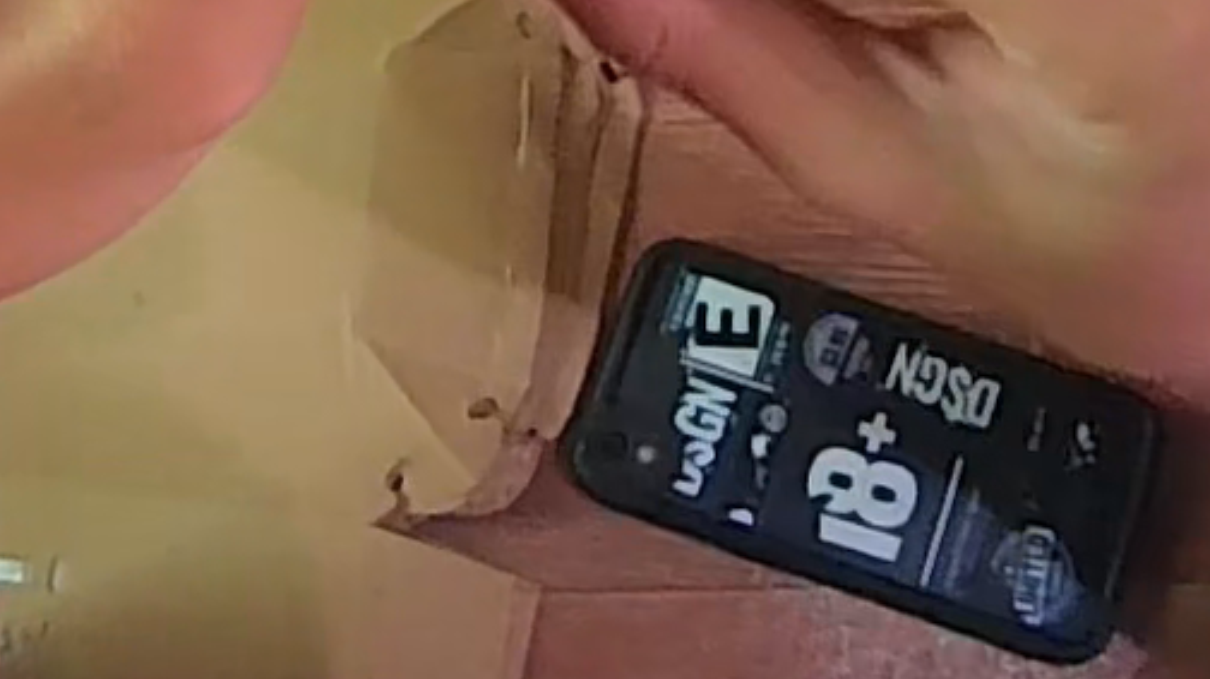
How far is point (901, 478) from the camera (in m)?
0.382
